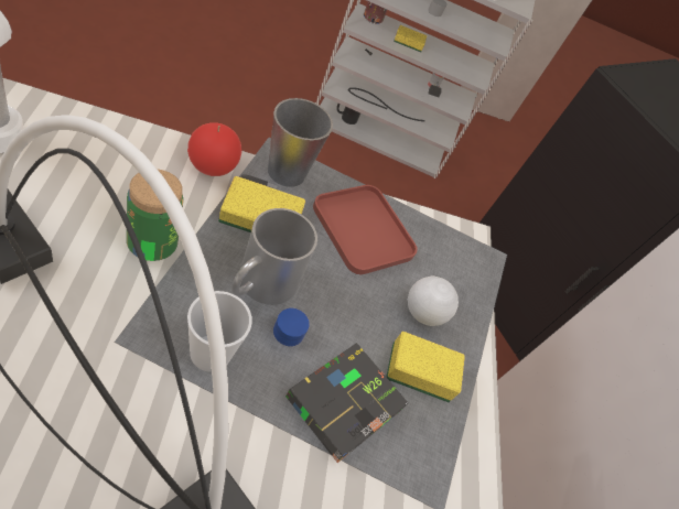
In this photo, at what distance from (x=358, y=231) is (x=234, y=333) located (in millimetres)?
276

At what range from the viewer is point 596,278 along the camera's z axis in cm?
162.5

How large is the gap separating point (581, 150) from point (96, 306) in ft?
4.34

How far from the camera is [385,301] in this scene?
2.702 feet

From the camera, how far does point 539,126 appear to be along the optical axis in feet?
9.15

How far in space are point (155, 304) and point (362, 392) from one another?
0.34 metres

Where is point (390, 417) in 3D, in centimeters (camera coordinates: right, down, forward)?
(5.9, 19.0, 69.6)

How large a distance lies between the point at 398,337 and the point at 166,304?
0.968ft

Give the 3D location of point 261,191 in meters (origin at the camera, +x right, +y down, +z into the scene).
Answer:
(-0.111, -0.090, 0.837)

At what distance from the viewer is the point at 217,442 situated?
1.690 feet

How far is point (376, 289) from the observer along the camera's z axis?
83.2 centimetres

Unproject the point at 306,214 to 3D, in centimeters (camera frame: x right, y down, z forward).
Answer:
(-4.9, -5.9, 87.6)

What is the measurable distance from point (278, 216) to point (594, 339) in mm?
652

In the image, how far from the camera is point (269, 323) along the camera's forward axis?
74.8 centimetres

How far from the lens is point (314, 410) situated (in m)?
0.67

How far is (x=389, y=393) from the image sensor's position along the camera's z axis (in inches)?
28.09

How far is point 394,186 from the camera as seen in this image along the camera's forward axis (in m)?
2.26

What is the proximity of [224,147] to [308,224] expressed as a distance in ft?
0.61
